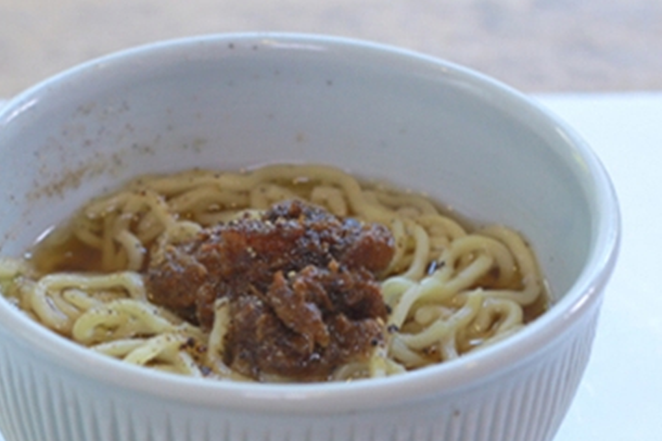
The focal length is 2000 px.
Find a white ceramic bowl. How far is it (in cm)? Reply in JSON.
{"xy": [279, 440], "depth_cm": 33.5}
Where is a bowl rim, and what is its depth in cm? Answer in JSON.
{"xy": [293, 393], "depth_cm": 32.9}
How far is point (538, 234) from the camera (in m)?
0.414
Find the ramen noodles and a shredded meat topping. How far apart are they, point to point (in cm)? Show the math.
Ramen noodles: at (277, 277), depth ≈ 38.7 cm
Shredded meat topping: at (282, 288), depth ≈ 38.3 cm
Gap across the image ≈ 0.3 cm
Depth gap = 38.7 - 38.3 = 0.4 cm
Distance = √(gap across the image² + depth gap²) = √(0.3² + 0.4²) = 0.5 cm
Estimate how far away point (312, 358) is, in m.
0.384
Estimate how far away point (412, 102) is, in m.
0.431
